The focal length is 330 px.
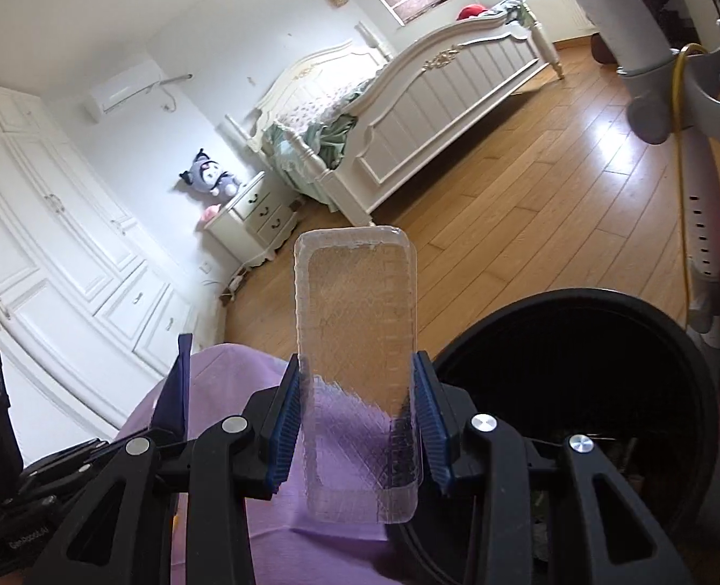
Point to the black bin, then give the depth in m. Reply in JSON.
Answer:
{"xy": [582, 379], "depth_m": 0.289}

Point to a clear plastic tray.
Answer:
(357,352)

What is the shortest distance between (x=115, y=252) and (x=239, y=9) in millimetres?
2998

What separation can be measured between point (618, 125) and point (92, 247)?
8.736 ft

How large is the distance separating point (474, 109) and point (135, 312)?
6.952 ft

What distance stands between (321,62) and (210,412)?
3.71 m

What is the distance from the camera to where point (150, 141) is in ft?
7.70

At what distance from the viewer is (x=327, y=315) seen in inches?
4.36

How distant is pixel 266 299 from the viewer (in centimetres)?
215.6

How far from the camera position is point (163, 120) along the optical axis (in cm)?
247.2

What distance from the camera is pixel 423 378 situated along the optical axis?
9.9 centimetres

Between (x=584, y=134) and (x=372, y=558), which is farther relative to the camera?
(x=584, y=134)

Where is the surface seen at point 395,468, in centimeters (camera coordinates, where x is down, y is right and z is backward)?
(6.1, 1.2, -10.4)

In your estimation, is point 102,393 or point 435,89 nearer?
point 102,393

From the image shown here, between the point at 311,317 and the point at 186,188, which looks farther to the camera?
the point at 186,188

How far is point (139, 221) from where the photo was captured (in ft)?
7.00

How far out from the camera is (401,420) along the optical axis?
106 millimetres

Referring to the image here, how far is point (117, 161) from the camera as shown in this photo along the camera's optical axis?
6.826ft

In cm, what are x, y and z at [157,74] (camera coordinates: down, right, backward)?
(-216.7, -204.3, -231.2)
